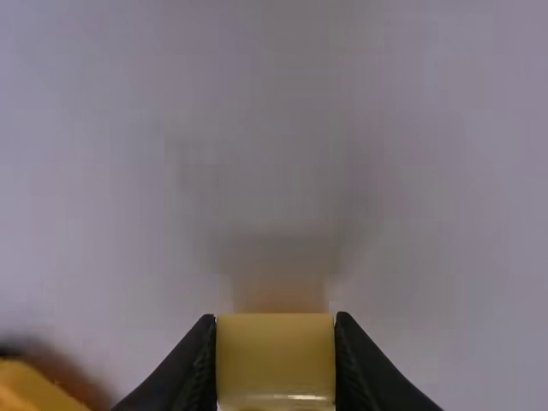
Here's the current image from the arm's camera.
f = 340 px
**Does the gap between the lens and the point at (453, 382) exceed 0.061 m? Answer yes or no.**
Yes.

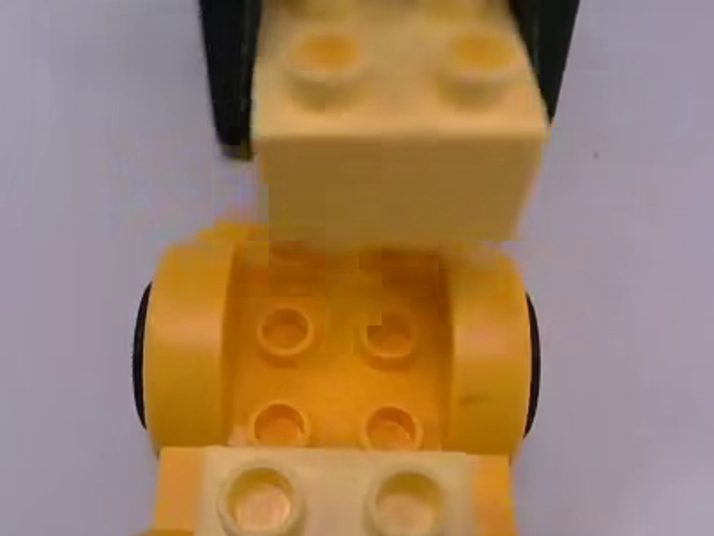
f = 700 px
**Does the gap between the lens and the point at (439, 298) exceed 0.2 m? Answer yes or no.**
No.

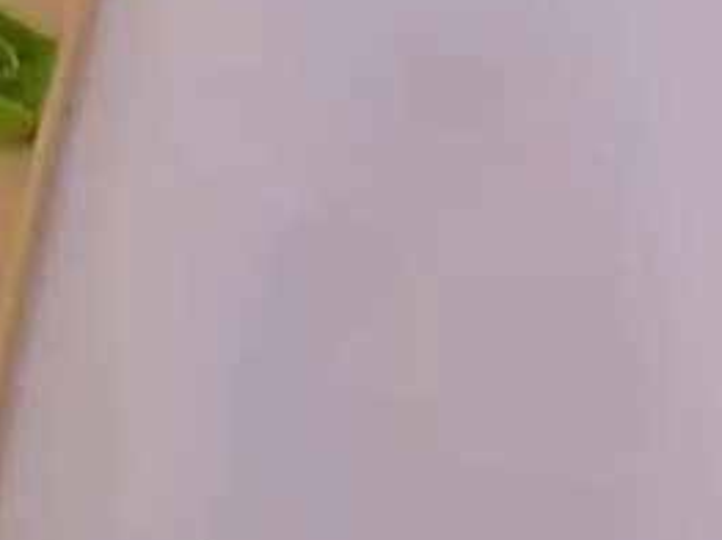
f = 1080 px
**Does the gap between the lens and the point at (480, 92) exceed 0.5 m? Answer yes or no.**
No.

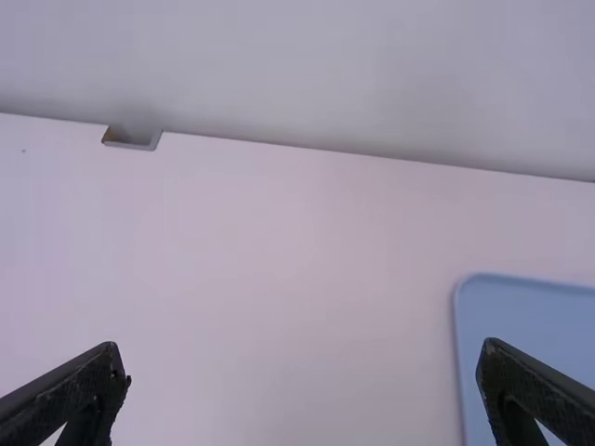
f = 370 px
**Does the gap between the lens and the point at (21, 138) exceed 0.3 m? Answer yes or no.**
Yes.

